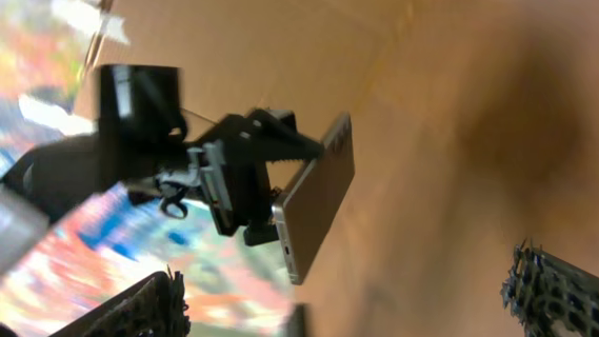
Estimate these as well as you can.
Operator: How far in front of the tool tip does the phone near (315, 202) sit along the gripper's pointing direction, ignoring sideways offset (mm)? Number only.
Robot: 158
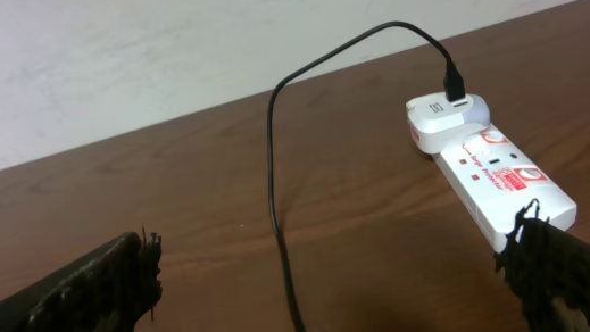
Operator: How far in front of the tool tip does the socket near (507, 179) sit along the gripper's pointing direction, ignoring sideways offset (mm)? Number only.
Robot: 180
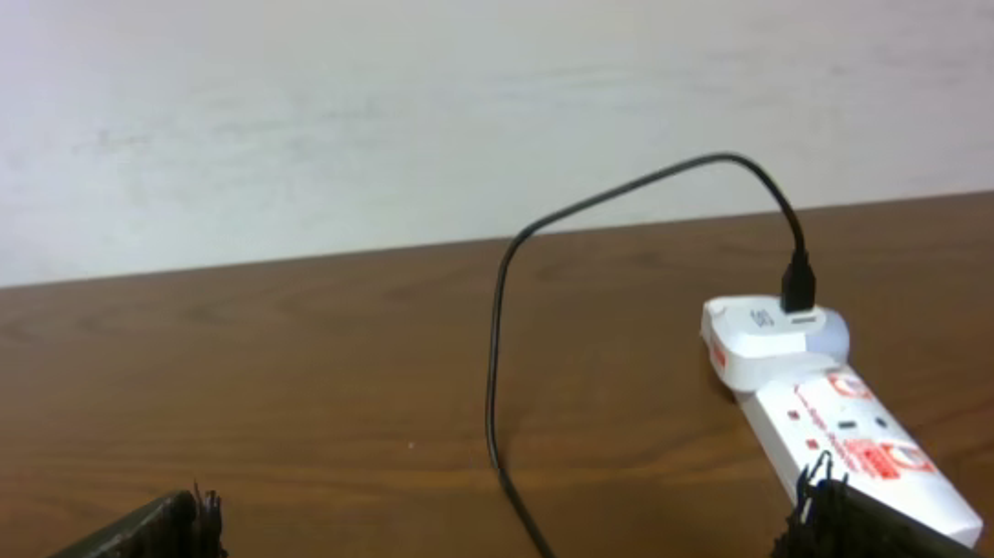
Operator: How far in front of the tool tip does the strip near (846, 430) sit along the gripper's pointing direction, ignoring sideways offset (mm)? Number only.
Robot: 182
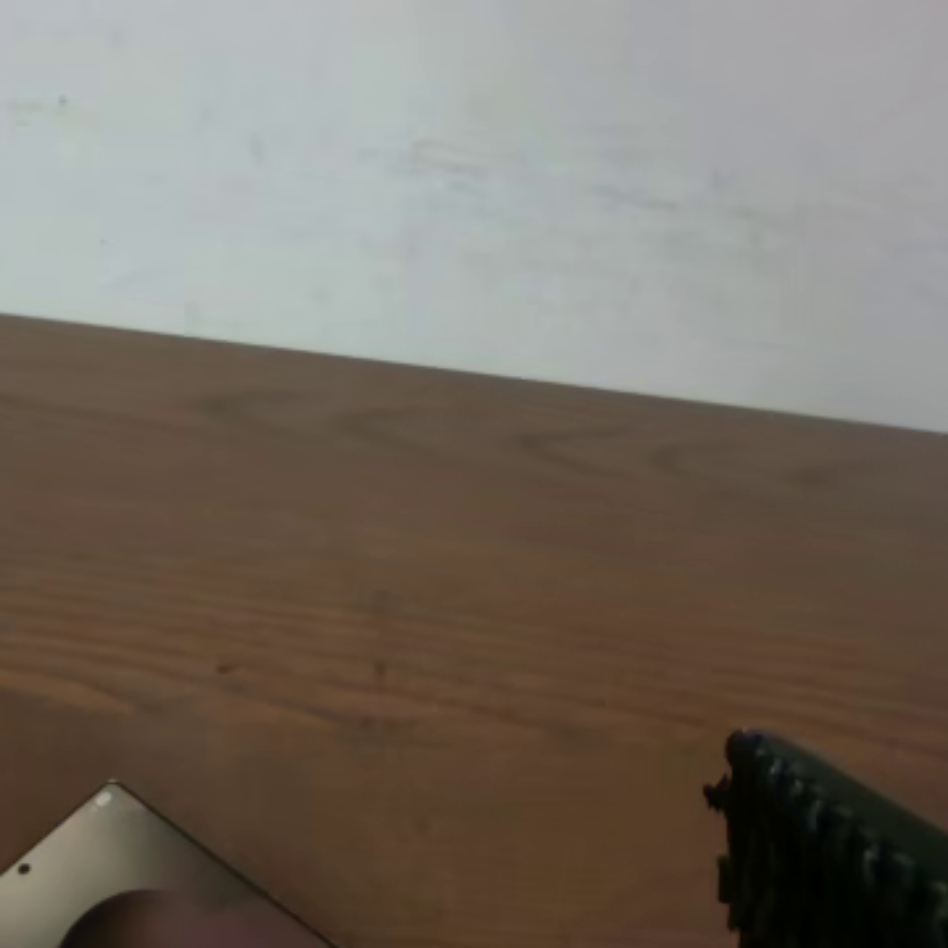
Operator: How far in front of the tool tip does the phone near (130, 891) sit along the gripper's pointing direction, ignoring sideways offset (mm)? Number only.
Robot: 99
